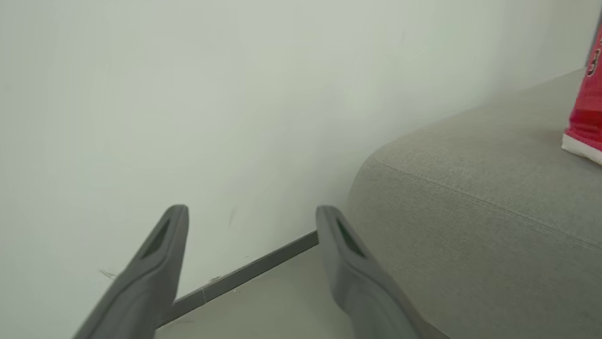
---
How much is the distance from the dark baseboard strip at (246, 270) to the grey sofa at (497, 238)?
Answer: 21.5 inches
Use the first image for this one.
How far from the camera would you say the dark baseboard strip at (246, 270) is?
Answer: 30.5 inches
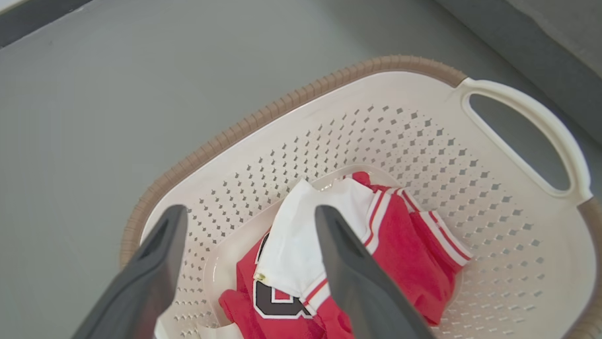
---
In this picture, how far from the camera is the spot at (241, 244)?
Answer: 13.7 inches
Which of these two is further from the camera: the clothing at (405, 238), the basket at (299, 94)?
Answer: The clothing
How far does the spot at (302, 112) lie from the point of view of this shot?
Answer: 10.6 inches
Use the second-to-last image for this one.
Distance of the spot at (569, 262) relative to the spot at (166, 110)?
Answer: 23.3 inches
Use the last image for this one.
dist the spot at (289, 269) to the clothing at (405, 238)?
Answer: 5.1 inches
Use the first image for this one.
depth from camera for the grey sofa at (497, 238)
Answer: 16.6 inches
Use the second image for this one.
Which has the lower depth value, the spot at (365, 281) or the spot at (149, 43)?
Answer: The spot at (365, 281)
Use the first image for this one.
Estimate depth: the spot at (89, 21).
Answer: 17.2 inches
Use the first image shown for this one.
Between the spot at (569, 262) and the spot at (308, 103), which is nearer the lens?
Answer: The spot at (569, 262)
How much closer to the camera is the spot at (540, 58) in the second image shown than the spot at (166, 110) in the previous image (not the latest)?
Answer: 6.1 inches
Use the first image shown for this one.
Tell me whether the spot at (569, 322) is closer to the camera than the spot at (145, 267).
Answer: No
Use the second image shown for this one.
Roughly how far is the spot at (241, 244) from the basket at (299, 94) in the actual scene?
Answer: 7.1 inches
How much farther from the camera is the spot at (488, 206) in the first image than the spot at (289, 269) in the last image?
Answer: 5.6 inches
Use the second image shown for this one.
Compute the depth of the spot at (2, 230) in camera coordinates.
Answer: 13.6 inches
